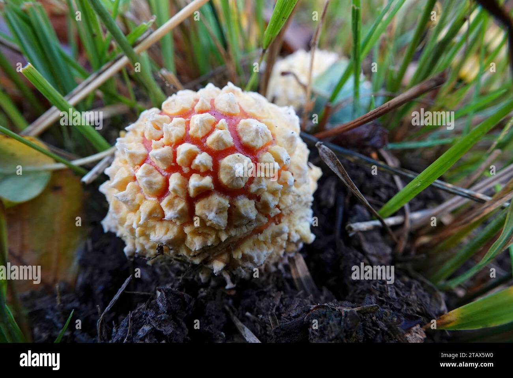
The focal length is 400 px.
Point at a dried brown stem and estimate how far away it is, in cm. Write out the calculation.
Location: (386, 106)
Endpoints: (318, 138), (446, 76)
Size in pixels = √((446 − 318)² + (138 − 76)²) = 142 px
Physical size ≈ 3.3 cm
Depth = focal length × physical size ÷ size in pixels = 400 × 3.3 ÷ 142 = 9.3 cm
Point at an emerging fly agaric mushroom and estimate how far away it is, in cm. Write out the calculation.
Location: (213, 181)
Endpoints: (102, 184), (317, 178)
Size in pixels = √((317 − 102)² + (184 − 178)²) = 215 px
Physical size ≈ 4.6 cm
Depth = focal length × physical size ÷ size in pixels = 400 × 4.6 ÷ 215 = 8.6 cm
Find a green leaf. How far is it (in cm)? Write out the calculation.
Location: (62, 105)
Endpoints: (25, 66), (105, 148)
Size in pixels = √((105 − 25)² + (148 − 66)²) = 115 px
Physical size ≈ 2.7 cm
Depth = focal length × physical size ÷ size in pixels = 400 × 2.7 ÷ 115 = 9.4 cm
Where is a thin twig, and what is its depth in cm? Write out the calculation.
Location: (394, 170)
Endpoints: (302, 138), (487, 199)
Size in pixels = √((487 − 302)² + (199 − 138)²) = 195 px
Physical size ≈ 5.2 cm
Depth = focal length × physical size ÷ size in pixels = 400 × 5.2 ÷ 195 = 10.7 cm
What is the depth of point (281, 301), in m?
0.095
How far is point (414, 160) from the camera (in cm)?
13.3
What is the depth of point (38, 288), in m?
0.107
